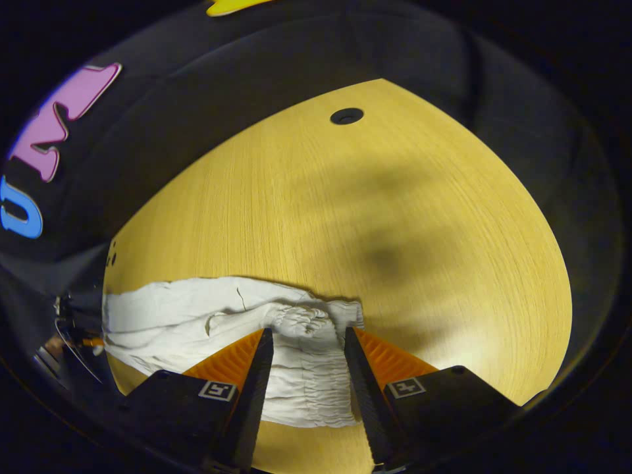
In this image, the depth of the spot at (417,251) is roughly 6 inches.
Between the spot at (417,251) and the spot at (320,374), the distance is 5 inches.
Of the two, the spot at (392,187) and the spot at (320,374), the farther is the spot at (392,187).
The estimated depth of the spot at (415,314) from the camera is 6 inches.
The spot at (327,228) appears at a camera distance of 8 inches.
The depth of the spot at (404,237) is 7 inches.
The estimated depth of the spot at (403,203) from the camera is 7 inches.
